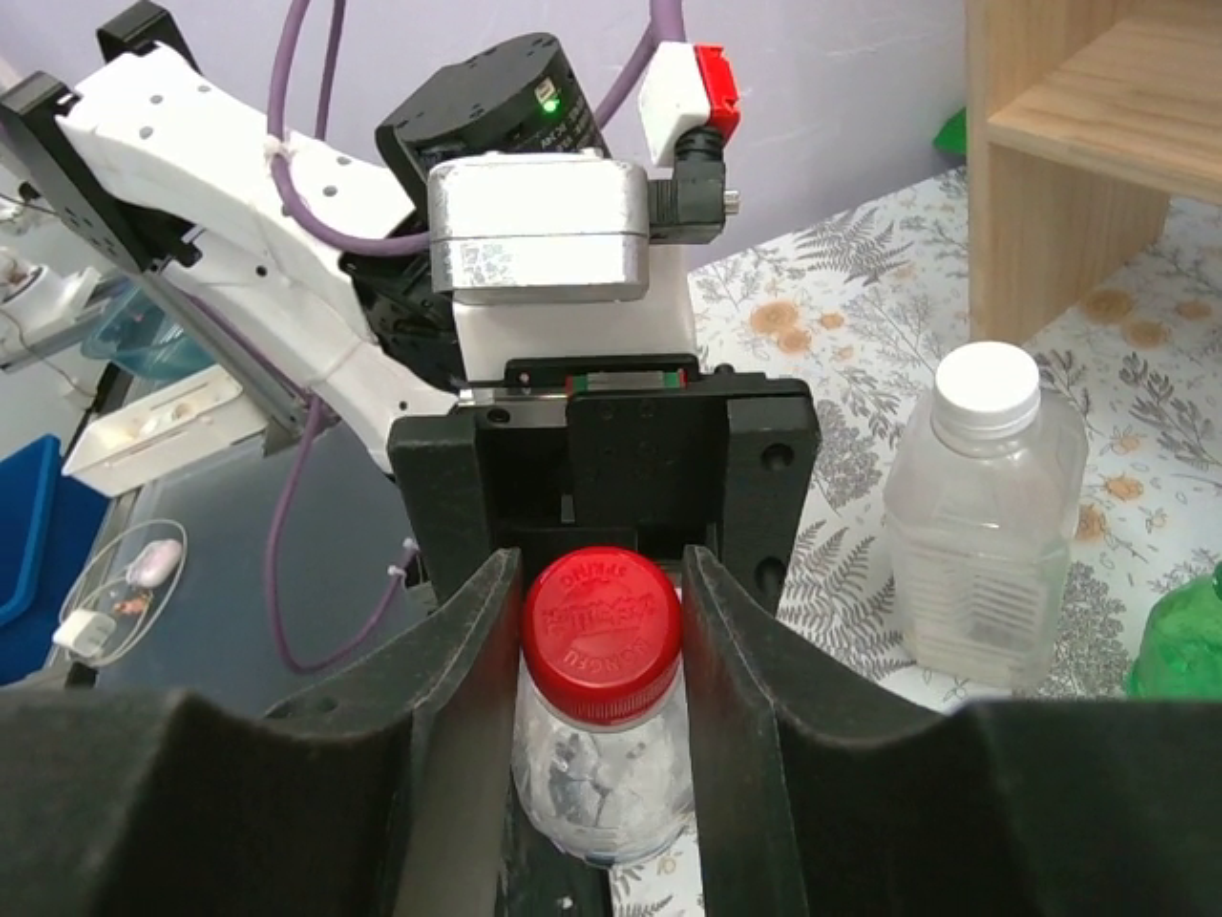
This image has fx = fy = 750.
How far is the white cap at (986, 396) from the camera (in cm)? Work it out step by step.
True size ≈ 4.1 cm
Endpoints: (986, 342), (986, 440)
Size in the image = 440 - 342 = 98 px
Distance from the camera = focal length · true size / size in the image = 750 · 4.1 / 98 = 31.4 cm
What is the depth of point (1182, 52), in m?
0.403
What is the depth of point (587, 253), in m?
0.141
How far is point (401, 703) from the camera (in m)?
0.074
